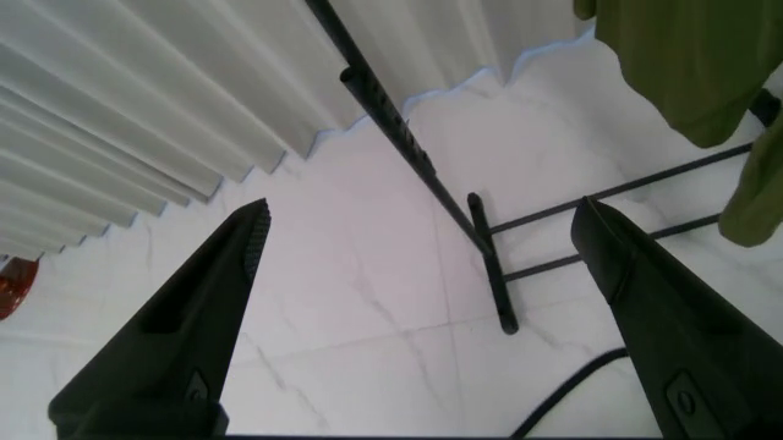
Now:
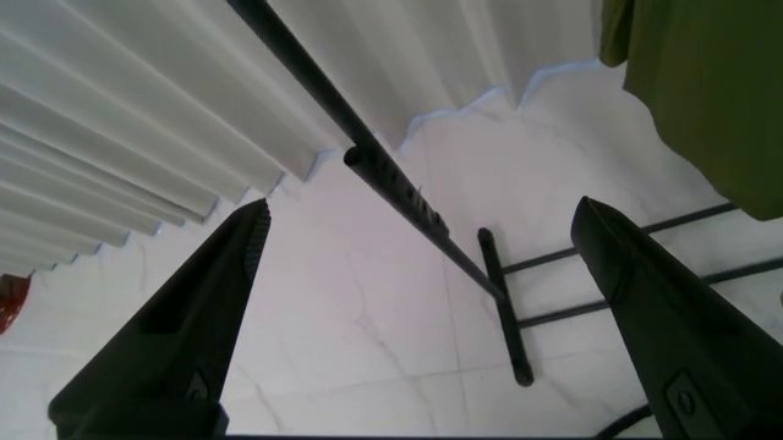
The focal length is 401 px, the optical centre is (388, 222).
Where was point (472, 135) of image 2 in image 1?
[463, 111]
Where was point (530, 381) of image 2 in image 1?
[515, 330]
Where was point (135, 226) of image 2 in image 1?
[142, 206]
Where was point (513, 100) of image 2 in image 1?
[501, 79]
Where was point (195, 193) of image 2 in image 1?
[200, 172]
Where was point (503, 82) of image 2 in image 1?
[491, 60]
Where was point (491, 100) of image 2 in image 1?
[481, 80]
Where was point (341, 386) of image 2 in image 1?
[339, 345]
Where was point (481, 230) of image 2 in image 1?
[470, 195]
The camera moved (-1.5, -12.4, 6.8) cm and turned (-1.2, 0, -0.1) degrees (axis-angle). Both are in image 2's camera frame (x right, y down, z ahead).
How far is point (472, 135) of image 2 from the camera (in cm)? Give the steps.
Same point in image 1: (463, 111)
Lens distortion: small
Without the rotation = (463, 111) rotated by (1.2, 0, 0.1) degrees = (464, 102)
Disparity in y = 102 − 135 = -33 px
Pixels from centre = 102 − 222 = -120 px
Depth = (focal length × move down − pixels from centre × move ahead) / disparity = (401 × (-12.4) − (-120) × 6.8) / (-33) = (-4972.4 − (-816)) / (-33) = -4156.4 / (-33) = 126.0 cm
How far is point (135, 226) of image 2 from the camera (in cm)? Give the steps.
Same point in image 1: (142, 206)
Lens distortion: small
Without the rotation = (142, 206) rotated by (1.2, 0, 0.1) degrees = (142, 197)
Disparity in y = 197 − 226 = -29 px
Pixels from centre = 197 − 222 = -25 px
Depth = (focal length × move down − pixels from centre × move ahead) / disparity = (401 × (-12.4) − (-25) × 6.8) / (-29) = (-4972.4 − (-170)) / (-29) = -4802.4 / (-29) = 165.6 cm
